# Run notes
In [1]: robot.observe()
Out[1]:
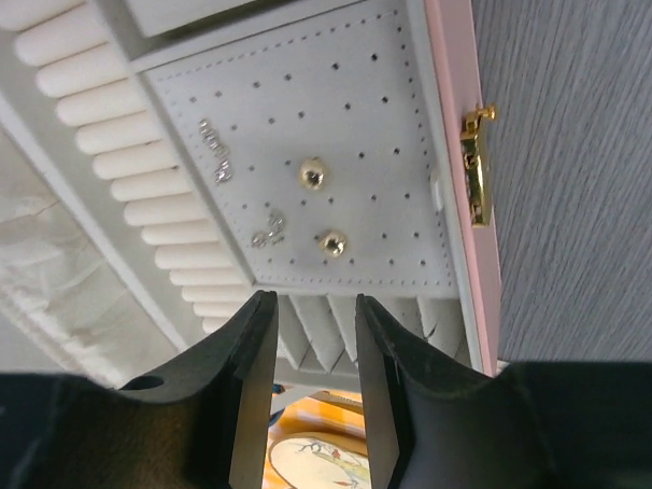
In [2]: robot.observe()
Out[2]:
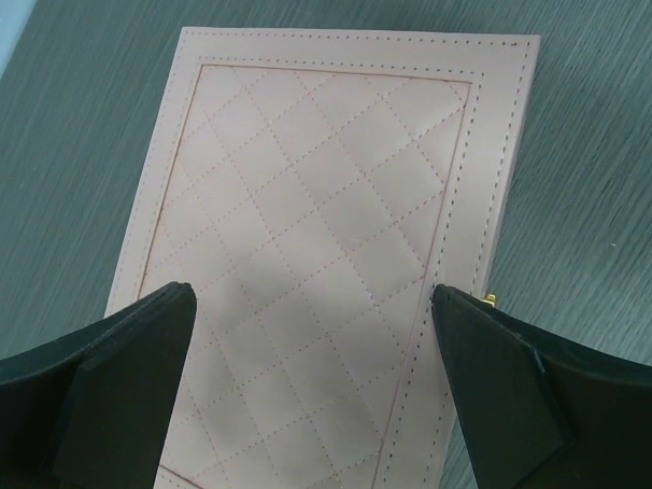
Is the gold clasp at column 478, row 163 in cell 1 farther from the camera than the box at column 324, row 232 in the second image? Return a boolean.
false
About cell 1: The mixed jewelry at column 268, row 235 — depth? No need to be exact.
0.18 meters
